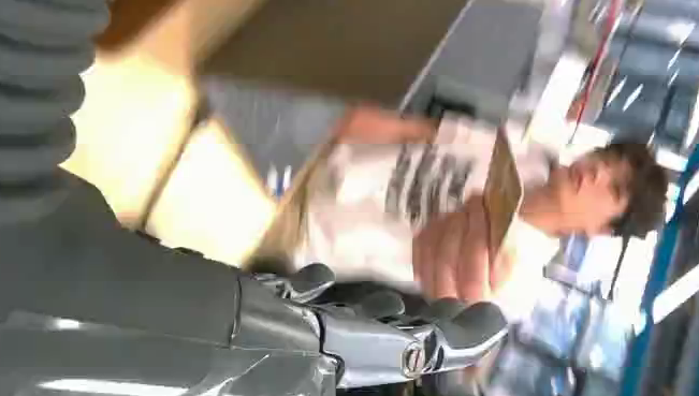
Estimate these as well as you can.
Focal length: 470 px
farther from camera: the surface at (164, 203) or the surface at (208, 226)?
The surface at (208, 226)

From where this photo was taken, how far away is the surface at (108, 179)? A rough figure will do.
About 47 centimeters

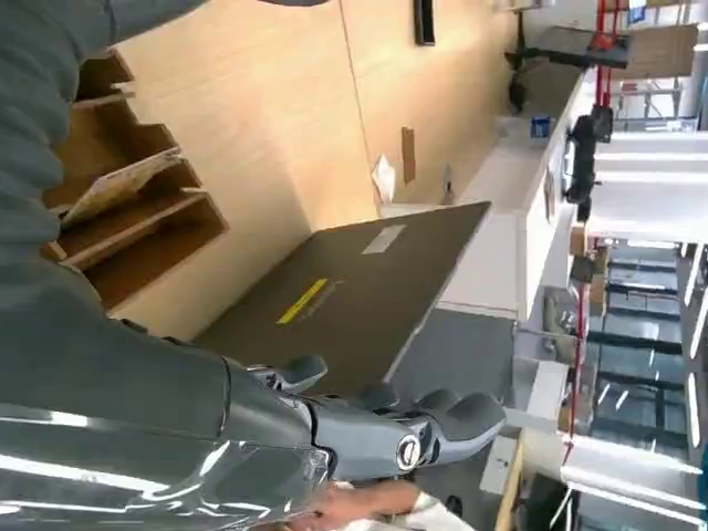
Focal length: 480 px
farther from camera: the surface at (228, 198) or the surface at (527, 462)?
The surface at (527, 462)

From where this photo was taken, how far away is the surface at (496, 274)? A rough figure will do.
About 82 centimeters

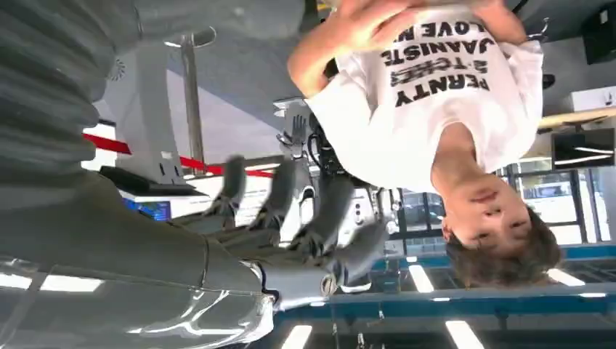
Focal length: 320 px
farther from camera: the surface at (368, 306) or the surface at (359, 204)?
The surface at (368, 306)

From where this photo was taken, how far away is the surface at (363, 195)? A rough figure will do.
About 194 centimeters

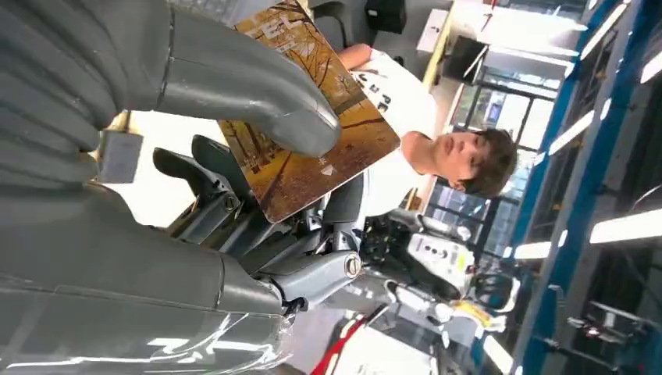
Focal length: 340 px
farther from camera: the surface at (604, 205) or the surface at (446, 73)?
The surface at (604, 205)

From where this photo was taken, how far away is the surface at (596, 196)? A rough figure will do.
About 367 centimeters

